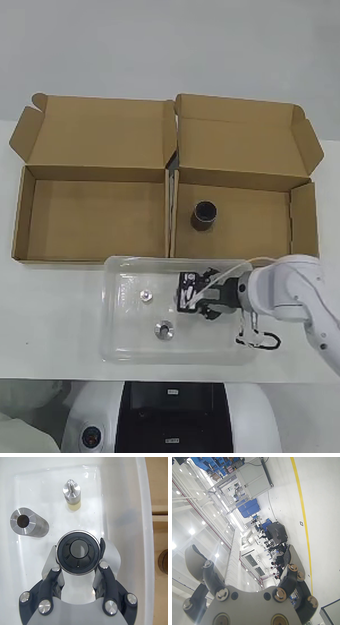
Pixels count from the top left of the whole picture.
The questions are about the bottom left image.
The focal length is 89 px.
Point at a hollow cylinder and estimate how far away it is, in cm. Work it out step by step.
Location: (29, 525)
Endpoints: (27, 536), (31, 510)
Apparent size = sqrt((31 - 27)^2 + (536 - 510)^2) = 26 px
Actual size: about 3.6 cm
Depth = focal length * actual size / apparent size = 89 * 3.6 / 26 = 12.3 cm
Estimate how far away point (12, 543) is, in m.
0.17
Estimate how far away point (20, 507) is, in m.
0.17
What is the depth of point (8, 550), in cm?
16.9
